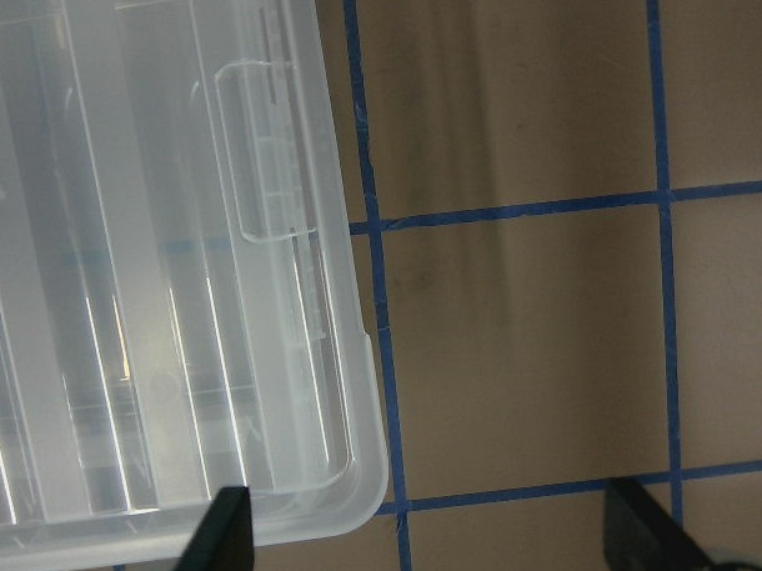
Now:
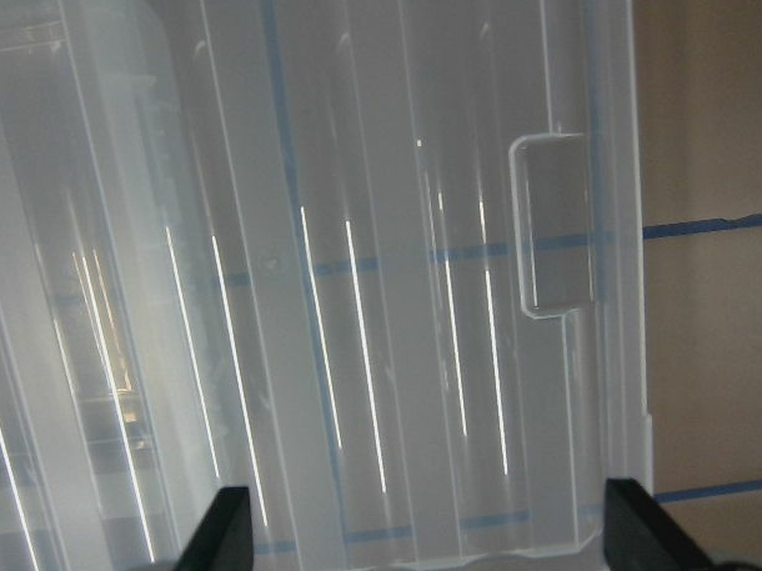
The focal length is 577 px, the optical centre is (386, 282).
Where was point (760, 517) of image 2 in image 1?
out of view
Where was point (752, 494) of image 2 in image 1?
out of view
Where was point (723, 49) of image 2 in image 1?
out of view
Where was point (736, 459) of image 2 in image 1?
out of view
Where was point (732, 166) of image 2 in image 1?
out of view
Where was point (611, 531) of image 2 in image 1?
on the gripper
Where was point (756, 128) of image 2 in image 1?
out of view
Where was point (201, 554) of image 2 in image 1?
on the gripper
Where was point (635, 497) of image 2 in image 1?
on the gripper
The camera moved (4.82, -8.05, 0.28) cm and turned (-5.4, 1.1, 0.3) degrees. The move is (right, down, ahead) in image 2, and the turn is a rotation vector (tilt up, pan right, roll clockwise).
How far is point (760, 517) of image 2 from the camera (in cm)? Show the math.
In image 1: out of view, so can't triangulate
Estimated depth ≈ 52.2 cm
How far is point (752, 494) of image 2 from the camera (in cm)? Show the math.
In image 1: out of view, so can't triangulate
Estimated depth ≈ 51.7 cm
